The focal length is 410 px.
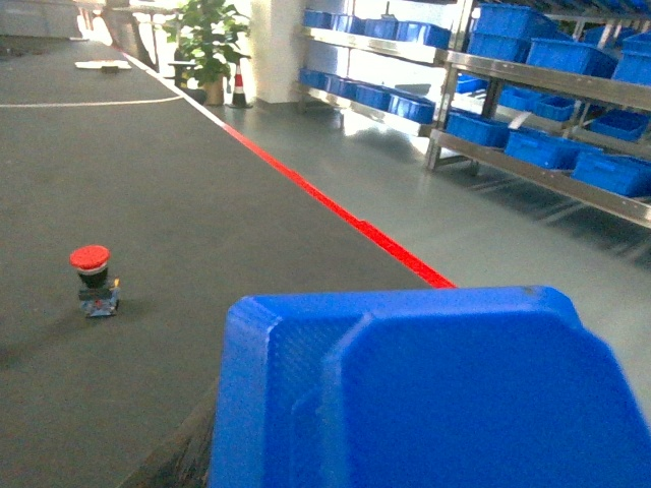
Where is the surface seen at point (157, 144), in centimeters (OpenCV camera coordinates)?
(-43.7, -26.6, 100.9)

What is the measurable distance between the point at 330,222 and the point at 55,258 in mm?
422

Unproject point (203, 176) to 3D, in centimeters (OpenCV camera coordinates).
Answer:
(-27.7, -16.2, 87.1)

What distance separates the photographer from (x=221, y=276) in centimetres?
57.3

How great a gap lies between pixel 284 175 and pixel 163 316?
1.659 ft

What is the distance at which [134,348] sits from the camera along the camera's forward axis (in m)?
0.441

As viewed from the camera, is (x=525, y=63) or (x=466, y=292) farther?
(x=525, y=63)

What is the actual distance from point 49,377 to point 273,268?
0.962 feet

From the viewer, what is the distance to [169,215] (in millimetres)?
714

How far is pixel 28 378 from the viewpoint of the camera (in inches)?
15.56

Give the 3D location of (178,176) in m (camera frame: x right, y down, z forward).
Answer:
(-0.327, -0.160, 0.859)

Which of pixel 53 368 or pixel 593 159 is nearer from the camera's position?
pixel 53 368

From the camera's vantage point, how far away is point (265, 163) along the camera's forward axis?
0.968m

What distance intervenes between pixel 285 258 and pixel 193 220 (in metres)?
0.195

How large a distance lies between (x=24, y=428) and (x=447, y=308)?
429 mm

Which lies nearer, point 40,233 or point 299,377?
point 299,377

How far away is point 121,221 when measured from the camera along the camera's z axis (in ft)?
2.229

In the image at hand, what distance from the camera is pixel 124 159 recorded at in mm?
914

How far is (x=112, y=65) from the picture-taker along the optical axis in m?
1.711

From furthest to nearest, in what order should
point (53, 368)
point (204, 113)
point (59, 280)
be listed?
point (204, 113), point (59, 280), point (53, 368)

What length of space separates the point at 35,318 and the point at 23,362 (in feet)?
0.220

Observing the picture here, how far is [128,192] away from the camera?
775 millimetres

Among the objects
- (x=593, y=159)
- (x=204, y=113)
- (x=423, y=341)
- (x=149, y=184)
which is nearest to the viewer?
(x=423, y=341)
